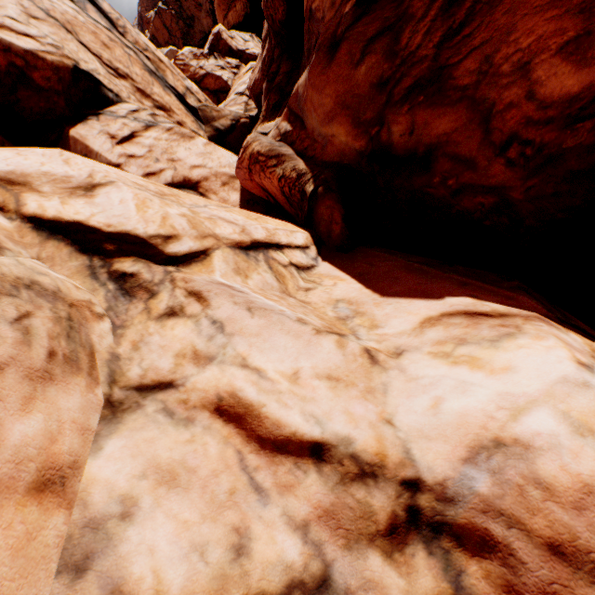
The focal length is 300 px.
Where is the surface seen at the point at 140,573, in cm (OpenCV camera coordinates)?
(-141, 249, 268)

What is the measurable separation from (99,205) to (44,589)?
23.2 feet

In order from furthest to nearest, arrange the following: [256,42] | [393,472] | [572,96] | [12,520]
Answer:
[256,42], [572,96], [393,472], [12,520]

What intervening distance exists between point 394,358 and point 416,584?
8.10 ft

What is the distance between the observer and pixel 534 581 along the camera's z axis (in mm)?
2457

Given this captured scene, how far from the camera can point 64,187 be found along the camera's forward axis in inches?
282

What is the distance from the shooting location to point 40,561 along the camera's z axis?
102 inches

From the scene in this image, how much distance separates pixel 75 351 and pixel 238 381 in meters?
2.30

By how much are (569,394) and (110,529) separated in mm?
4870

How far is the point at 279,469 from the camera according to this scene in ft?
11.4

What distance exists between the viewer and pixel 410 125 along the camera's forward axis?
22.3ft

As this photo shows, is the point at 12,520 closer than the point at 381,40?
Yes

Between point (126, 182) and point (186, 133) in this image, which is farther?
point (186, 133)

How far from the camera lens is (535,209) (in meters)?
6.17

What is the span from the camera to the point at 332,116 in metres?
8.20

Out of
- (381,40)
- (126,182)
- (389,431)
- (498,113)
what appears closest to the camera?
(389,431)

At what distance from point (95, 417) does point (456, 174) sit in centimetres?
786

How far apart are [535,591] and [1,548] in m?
4.34

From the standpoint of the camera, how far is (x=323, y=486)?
331cm

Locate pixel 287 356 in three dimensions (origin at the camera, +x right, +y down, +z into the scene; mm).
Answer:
(-151, 913, 4602)

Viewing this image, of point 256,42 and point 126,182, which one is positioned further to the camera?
point 256,42

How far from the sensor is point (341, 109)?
25.8 ft

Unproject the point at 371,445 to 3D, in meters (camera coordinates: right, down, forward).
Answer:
(0.89, 1.78, 3.57)
